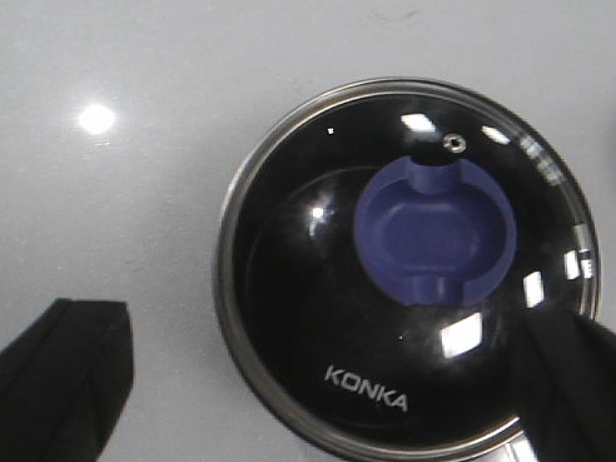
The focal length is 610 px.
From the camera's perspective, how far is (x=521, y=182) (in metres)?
0.30

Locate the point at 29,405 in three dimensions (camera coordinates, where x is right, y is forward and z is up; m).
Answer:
(-0.036, 0.082, -0.022)

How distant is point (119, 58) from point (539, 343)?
35.5 centimetres

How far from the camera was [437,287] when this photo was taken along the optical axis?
0.22 m

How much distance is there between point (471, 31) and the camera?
1.327ft

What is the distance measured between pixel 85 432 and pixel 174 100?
1.049 ft

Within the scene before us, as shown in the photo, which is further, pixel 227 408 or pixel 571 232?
pixel 227 408

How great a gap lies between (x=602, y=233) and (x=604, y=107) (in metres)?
0.09

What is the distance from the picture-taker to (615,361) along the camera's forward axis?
0.09m

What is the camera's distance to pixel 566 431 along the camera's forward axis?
0.09 meters

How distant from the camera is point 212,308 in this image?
355mm

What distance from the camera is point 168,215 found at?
36.7 centimetres

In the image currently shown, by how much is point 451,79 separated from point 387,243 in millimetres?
207

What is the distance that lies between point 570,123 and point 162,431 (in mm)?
309

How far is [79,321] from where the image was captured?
10.1 centimetres

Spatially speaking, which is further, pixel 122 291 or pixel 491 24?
pixel 491 24

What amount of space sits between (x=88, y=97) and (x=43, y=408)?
335 mm

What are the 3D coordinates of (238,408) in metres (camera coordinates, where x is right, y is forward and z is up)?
(-0.038, 0.343, -0.097)

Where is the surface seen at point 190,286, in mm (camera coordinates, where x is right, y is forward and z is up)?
(-67, 358, -32)

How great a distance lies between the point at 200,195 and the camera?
37.1cm

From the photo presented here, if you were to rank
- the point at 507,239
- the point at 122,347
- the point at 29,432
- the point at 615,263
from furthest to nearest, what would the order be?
1. the point at 615,263
2. the point at 507,239
3. the point at 122,347
4. the point at 29,432

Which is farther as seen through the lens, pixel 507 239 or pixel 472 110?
pixel 472 110

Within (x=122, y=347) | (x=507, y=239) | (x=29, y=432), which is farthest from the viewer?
(x=507, y=239)
